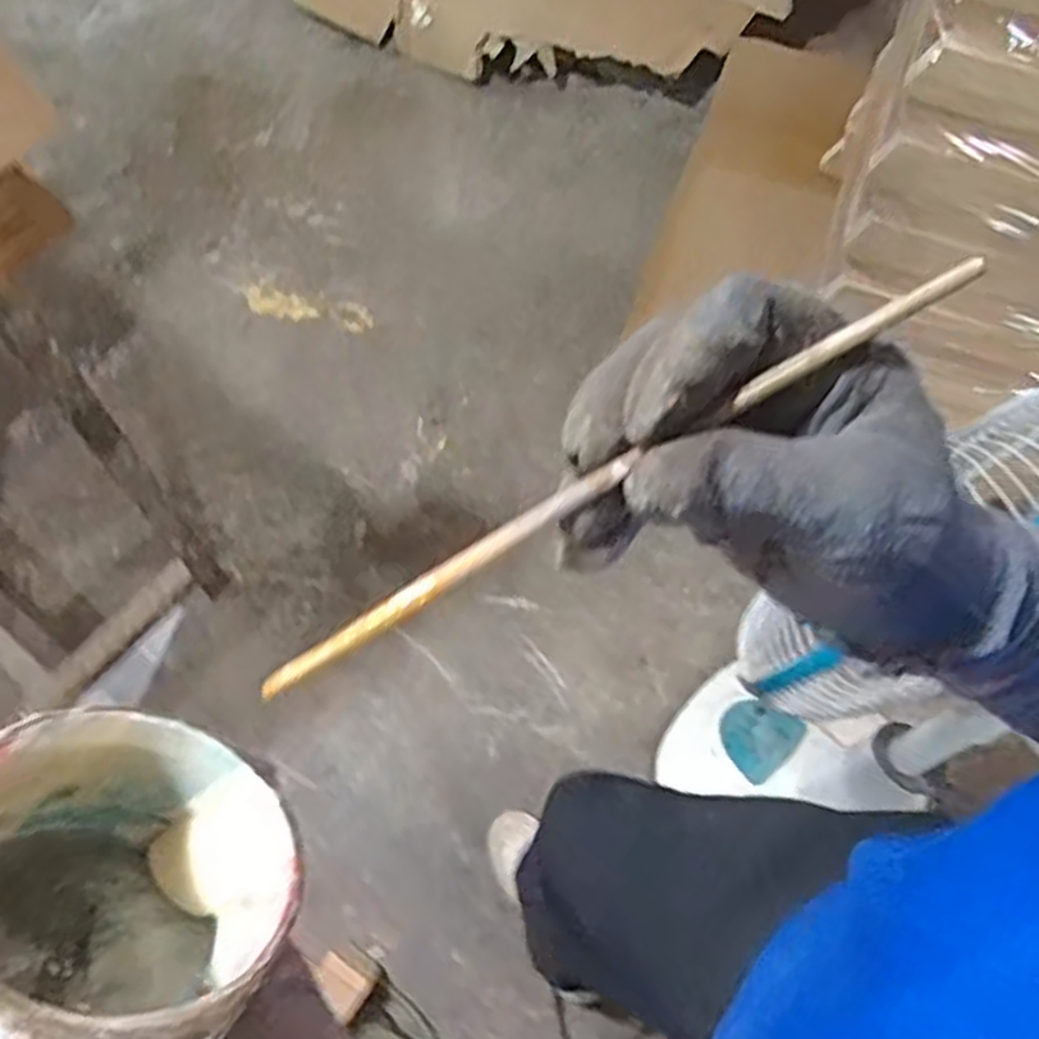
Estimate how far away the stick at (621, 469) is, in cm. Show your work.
Edges: (261, 688), (981, 260)
True size ≈ 19.8 cm
Size in pixels = √((981 - 261)² + (688 - 260)²) = 838 px
Focal length ≈ 930 px
Distance = focal length × true size / size in pixels = 930 × 19.8 / 838 = 22.0 cm
